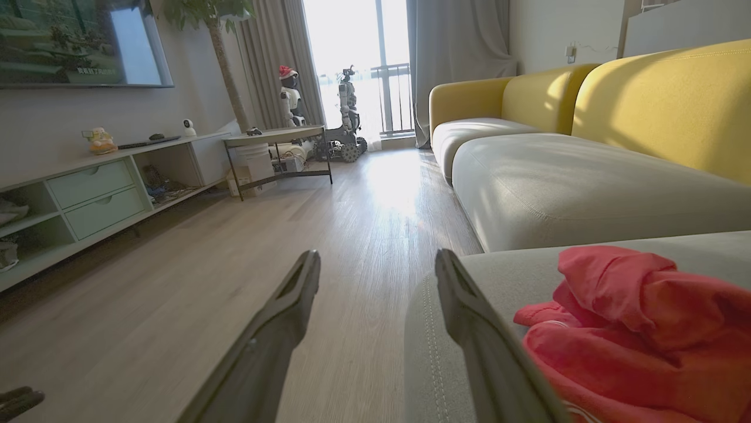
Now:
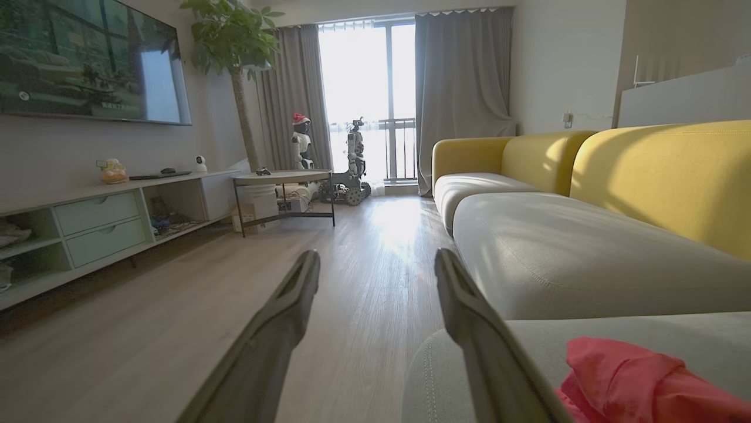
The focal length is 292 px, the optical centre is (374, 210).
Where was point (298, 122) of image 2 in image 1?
[285, 76]
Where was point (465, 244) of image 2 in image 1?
[464, 190]
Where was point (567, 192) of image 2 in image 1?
[568, 131]
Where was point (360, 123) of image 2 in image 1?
[351, 72]
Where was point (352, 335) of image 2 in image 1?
[356, 282]
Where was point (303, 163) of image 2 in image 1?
[294, 120]
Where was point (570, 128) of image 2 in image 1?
[573, 63]
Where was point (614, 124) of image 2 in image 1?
[619, 55]
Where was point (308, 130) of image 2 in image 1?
[296, 84]
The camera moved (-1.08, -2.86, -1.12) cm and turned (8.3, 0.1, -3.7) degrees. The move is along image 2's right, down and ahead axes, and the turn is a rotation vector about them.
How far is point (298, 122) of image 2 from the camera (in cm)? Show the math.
Match in image 1: (285, 76)
Lens distortion: small
Without the rotation = (285, 76) rotated by (-8.3, -0.1, 3.7) degrees = (296, 119)
Parallax in y = 119 - 122 = -3 px, too small to triangulate
Estimated depth ≈ 331.9 cm
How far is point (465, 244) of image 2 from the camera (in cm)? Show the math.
Match in image 1: (464, 190)
Lens distortion: small
Without the rotation = (464, 190) rotated by (-8.3, -0.1, 3.7) degrees = (463, 238)
Parallax in y = 238 - 244 = -6 px, too small to triangulate
Estimated depth ≈ 127.5 cm
